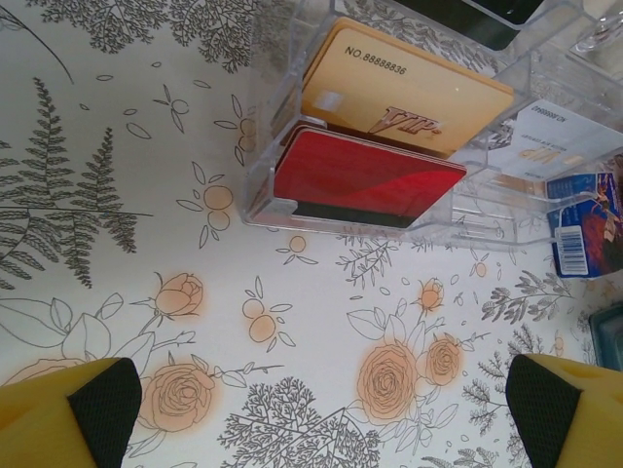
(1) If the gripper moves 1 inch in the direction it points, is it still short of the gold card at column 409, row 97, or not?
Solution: Yes.
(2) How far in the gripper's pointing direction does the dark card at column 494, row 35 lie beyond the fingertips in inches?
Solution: Around 4.1 inches.
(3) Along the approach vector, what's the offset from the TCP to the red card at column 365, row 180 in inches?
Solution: Around 3.3 inches.
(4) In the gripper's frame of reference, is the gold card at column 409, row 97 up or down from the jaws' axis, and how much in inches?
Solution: Up by 2.2 inches.
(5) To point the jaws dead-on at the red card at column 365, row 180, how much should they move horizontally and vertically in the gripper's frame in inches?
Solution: Right by 0.8 inches / up by 0.9 inches.
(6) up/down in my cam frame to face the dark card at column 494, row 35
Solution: Up.
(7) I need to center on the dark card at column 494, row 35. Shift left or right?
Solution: Right.
